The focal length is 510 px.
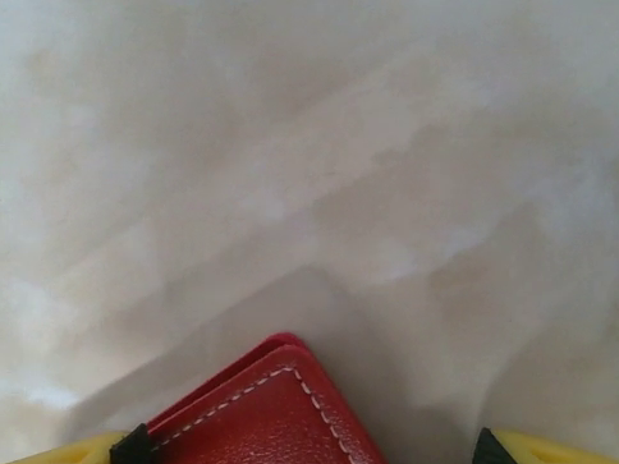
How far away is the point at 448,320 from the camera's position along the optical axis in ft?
0.30

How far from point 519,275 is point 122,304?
0.08m

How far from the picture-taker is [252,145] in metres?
0.10

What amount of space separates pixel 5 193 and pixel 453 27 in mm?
102

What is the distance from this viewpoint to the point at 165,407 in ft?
0.36

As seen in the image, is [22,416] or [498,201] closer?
[498,201]

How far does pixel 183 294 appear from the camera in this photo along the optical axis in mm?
106

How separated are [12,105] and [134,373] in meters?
0.07

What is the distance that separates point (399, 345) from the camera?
9.5 centimetres

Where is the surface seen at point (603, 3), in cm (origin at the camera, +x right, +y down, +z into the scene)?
(4.6, -3.6, 8.2)

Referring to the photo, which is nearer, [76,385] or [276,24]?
[276,24]

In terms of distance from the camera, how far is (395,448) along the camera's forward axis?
0.10m

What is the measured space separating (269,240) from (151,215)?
1.05 inches

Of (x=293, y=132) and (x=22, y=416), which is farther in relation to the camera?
(x=22, y=416)

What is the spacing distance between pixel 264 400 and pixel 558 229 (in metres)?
0.06

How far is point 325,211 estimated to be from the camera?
96 millimetres

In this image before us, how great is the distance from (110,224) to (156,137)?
22mm

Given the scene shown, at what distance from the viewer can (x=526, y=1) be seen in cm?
8.4

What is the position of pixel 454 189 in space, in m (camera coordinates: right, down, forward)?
(0.026, -0.007, 0.090)

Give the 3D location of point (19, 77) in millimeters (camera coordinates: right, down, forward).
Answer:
(-63, -34, 111)

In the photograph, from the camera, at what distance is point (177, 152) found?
4.07 inches
